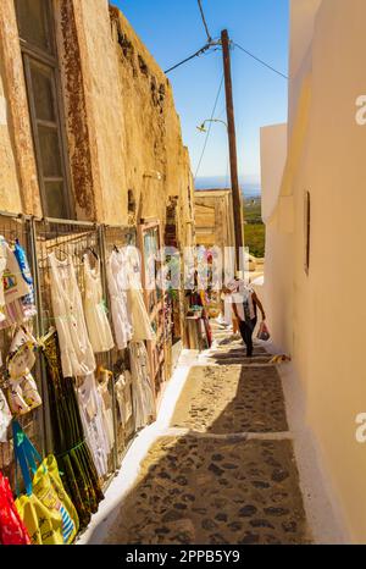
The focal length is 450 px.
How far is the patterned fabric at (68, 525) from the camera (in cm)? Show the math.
Edges: (62, 503), (67, 543)
Physical span ≈ 27.7 cm
Span in the image = √((67 − 62)² + (543 − 503)²) = 40 px
Distance = focal length × physical span / span in the image = 450 × 27.7 / 40 = 311.6 cm
